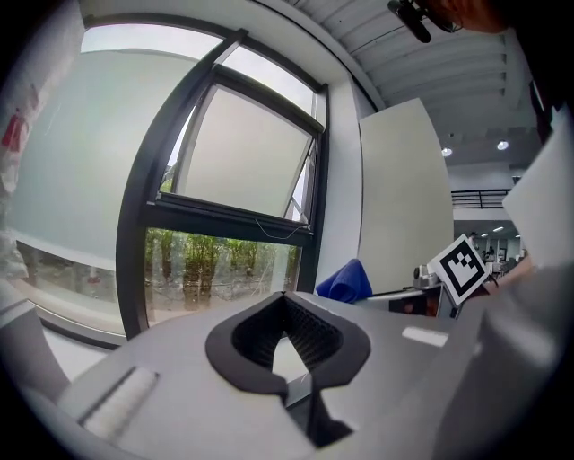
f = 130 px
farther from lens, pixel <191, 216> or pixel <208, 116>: pixel <208, 116>
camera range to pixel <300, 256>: 35.7 inches
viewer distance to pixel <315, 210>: 33.4 inches
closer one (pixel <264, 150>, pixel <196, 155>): pixel <196, 155>
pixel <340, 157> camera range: 31.9 inches
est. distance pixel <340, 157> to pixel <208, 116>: 33.9 inches
